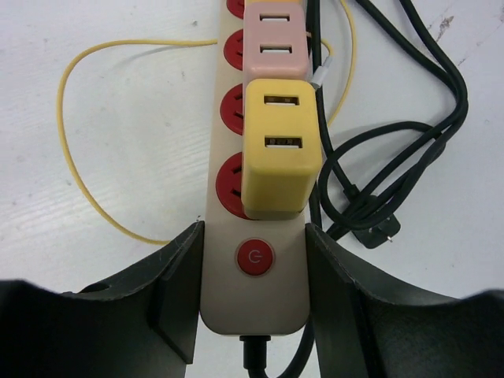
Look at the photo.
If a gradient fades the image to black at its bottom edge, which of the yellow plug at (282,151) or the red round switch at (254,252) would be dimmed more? the red round switch
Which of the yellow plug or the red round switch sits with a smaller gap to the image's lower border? the red round switch
